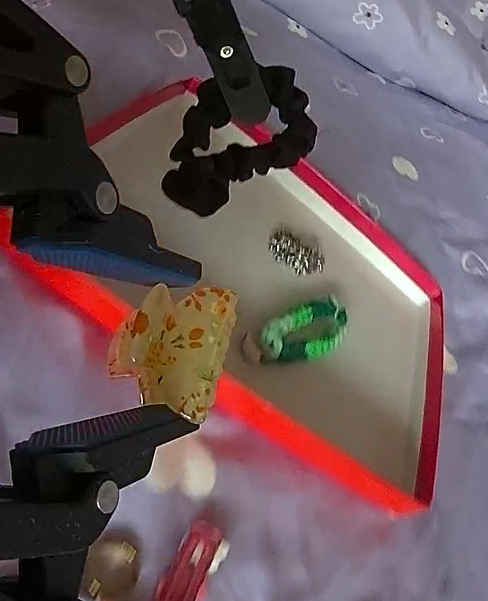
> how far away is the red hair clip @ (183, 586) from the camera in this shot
Roughly 147 millimetres.
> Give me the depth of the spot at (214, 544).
164 millimetres, roughly.
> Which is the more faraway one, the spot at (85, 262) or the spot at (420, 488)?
That would be the spot at (420, 488).
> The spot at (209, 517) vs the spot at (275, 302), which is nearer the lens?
I'd say the spot at (209, 517).
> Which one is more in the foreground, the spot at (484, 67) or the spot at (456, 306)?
Going with the spot at (456, 306).
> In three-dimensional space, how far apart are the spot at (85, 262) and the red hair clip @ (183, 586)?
Roughly 138 millimetres in a straight line.
